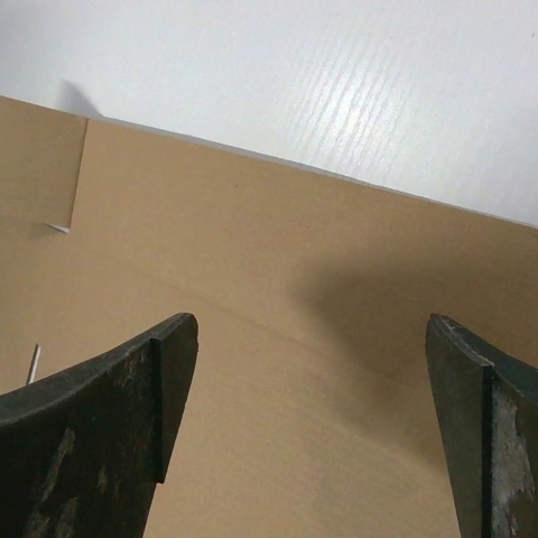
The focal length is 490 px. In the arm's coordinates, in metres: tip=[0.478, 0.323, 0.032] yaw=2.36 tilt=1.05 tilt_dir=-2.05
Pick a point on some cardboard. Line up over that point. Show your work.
Cardboard: at (312, 262)
Where the gripper would land: (340, 326)
Gap right in the picture: about -0.010 m
Gap up in the picture: about 0.023 m
Picture right, in the arm's axes = (cos(yaw), sin(yaw)) = (cos(2.36), sin(2.36)) = (-0.710, 0.704)
Picture up, in the arm's axes = (-sin(yaw), cos(yaw)) = (-0.704, -0.710)
Move = gap right * picture right + gap up * picture up = -0.010 * (-0.710, 0.704) + 0.023 * (-0.704, -0.710) = (-0.009, -0.023) m
Goal = tip + move = (0.478, 0.323) + (-0.009, -0.023) = (0.469, 0.300) m
Distance to move = sqrt((-0.009)^2 + (-0.023)^2) = 0.025 m
Already lined up (within 0.02 m)? 0.025 >= 0.02, so no
